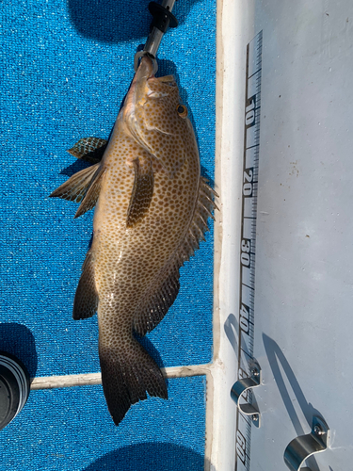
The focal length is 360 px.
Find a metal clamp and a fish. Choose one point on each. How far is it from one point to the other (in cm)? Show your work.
Metal clamp: at (244, 388), depth ≈ 52.1 cm
Fish: at (137, 228), depth ≈ 49.5 cm
Difference in the image plane ≈ 27.9 cm
Depth difference = 52.1 − 49.5 = 2.6 cm
Distance = √(difference in the image plane² + depth difference²) = √(27.9² + 2.6²) = 28.0 cm
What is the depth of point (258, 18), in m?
0.51
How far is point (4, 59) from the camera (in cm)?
54.6
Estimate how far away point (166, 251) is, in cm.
51.8
